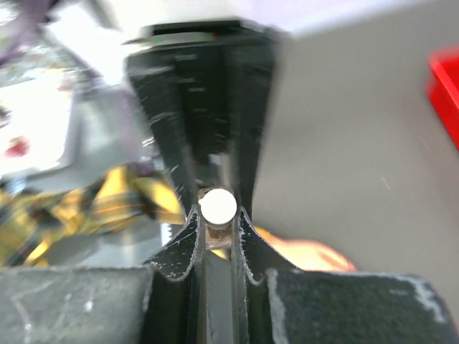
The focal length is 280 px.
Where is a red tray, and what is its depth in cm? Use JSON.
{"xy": [442, 89], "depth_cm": 46.4}
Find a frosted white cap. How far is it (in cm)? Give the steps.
Pixel: (219, 207)
Edge pixels: (213, 189), (224, 223)
Span in the image = sqrt((224 - 213)^2 + (223 - 189)^2) = 36 px
Physical span ≈ 1.6 cm
Distance = focal length * physical span / span in the image = 280 * 1.6 / 36 = 12.4 cm
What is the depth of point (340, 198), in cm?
49.5
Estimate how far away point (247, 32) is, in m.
0.127
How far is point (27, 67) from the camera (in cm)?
71.4
